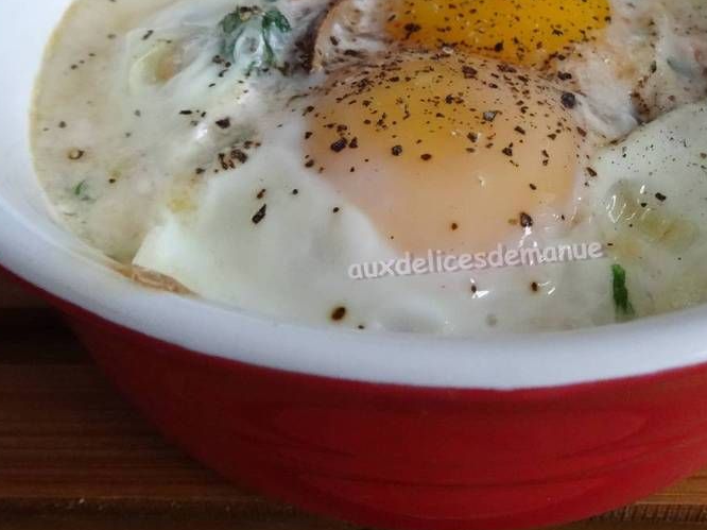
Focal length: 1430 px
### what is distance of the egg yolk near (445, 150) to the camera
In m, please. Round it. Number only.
0.21

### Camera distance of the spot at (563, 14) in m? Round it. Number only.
0.24

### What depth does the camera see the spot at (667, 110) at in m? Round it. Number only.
0.23

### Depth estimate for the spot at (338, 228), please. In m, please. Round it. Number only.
0.20

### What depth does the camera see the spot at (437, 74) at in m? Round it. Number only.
0.22

